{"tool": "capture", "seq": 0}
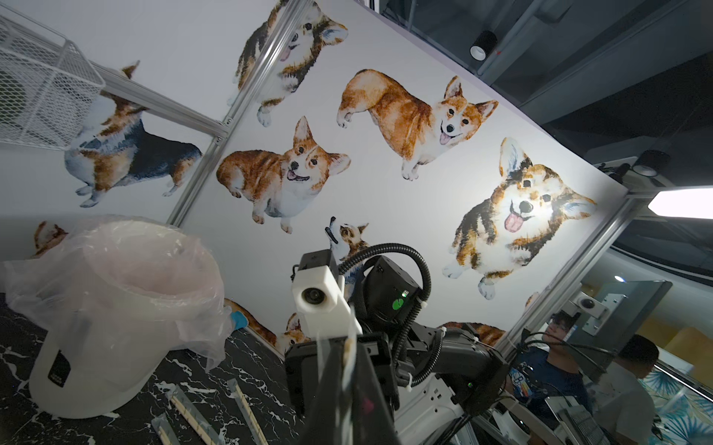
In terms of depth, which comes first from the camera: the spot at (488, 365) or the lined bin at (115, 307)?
the lined bin at (115, 307)
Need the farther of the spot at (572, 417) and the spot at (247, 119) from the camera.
the spot at (247, 119)
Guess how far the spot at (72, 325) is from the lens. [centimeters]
31.0 cm
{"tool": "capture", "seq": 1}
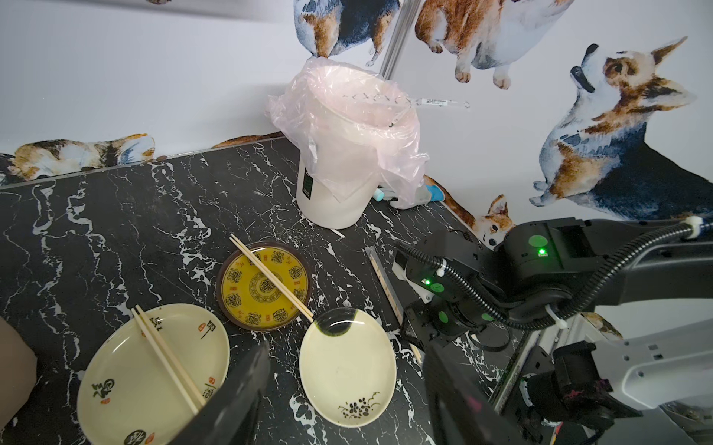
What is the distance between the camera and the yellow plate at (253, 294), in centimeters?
39.7 cm
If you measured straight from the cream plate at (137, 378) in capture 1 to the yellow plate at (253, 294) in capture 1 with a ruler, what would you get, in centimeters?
15.6 cm
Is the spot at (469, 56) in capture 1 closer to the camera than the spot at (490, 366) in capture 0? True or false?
false
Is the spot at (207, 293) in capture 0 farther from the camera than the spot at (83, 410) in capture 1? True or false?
true
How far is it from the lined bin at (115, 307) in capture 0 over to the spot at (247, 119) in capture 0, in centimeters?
61.2 cm
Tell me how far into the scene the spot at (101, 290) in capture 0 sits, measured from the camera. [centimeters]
31.8 cm
